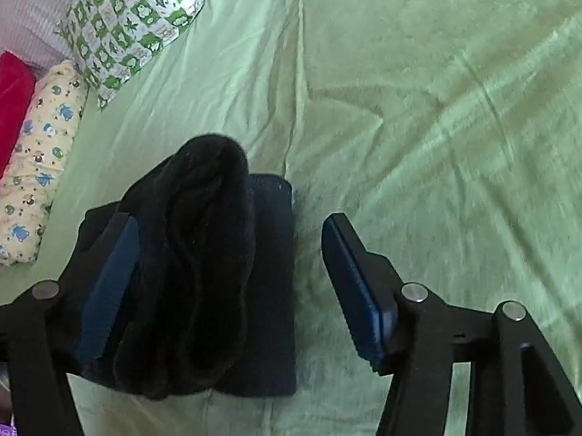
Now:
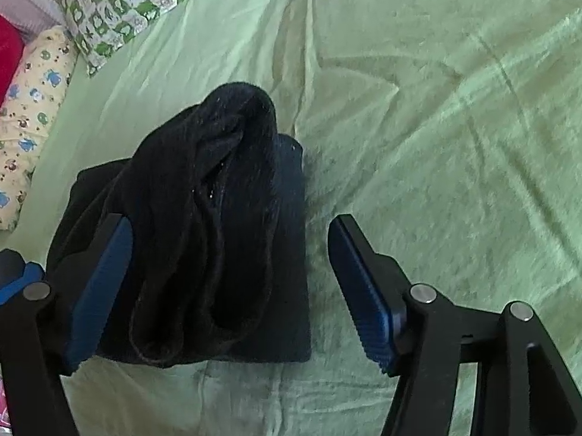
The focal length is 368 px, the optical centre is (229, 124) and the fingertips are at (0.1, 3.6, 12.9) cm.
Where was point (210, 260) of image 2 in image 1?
[189, 303]
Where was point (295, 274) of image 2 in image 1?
[278, 315]
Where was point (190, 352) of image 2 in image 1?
[174, 388]
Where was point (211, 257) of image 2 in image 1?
[190, 300]
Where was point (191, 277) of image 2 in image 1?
[171, 320]
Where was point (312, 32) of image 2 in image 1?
[303, 62]
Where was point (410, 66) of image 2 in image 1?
[394, 95]
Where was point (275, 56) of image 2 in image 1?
[270, 87]
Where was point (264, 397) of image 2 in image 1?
[257, 427]
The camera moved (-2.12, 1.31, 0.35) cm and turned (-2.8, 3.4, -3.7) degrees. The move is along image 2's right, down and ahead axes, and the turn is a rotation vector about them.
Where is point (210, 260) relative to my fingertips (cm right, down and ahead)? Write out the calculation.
In image 1: (189, 303)
Lens distortion: large, but it has little effect on this depth
With the camera's turn undone = (189, 303) rotated by (2.8, -3.4, 3.7) degrees = (157, 279)
Shift in x = 157 - 210 = -53 px
Pixels from centre = 157 - 229 = -72 px
Depth = (focal length * move right - pixels from centre * move ahead) / shift = (368 * (-2.12) - (-72) * 0.35) / (-53) = (-780.16 - (-25.2)) / (-53) = -754.96 / (-53) = 14.2 cm
Right of the camera ~ -0.8 cm
Down from the camera ~ 5.5 cm
From the fingertips = (right, down, depth) - fingertips = (-0.8, 5.5, 14.2) - (0.1, 3.6, 12.9) = (-0.9, 1.9, 1.3) cm
Between the fingers? no
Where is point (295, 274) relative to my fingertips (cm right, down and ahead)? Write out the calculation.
In image 1: (278, 315)
Lens distortion: large, but it has little effect on this depth
With the camera's turn undone = (278, 315) rotated by (2.8, -3.4, 3.7) degrees = (244, 294)
Shift in x = 244 - 295 = -51 px
Pixels from centre = 244 - 229 = 15 px
Depth = (focal length * move right - pixels from centre * move ahead) / shift = (368 * (-2.12) - 15 * 0.35) / (-51) = (-780.16 - 5.25) / (-51) = -785.41 / (-51) = 15.4 cm
Right of the camera ~ 3.0 cm
Down from the camera ~ 6.8 cm
From the fingertips = (right, down, depth) - fingertips = (3.0, 6.8, 15.4) - (0.1, 3.6, 12.9) = (2.9, 3.2, 2.5) cm
Between the fingers? no
